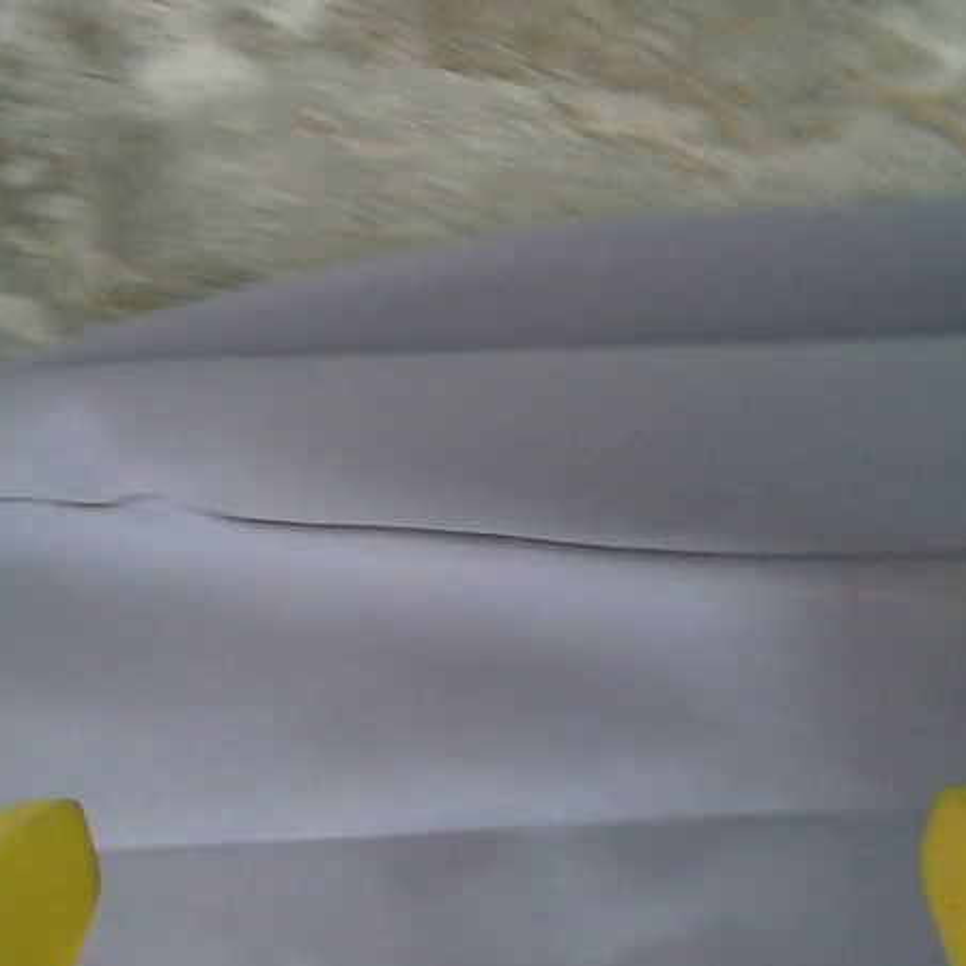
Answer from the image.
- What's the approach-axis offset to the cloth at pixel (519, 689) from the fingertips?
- ~5.5 centimetres
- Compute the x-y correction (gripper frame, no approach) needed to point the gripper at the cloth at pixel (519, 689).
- 0.3 centimetres right, 2.1 centimetres down
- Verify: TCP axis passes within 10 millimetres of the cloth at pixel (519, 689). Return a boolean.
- false
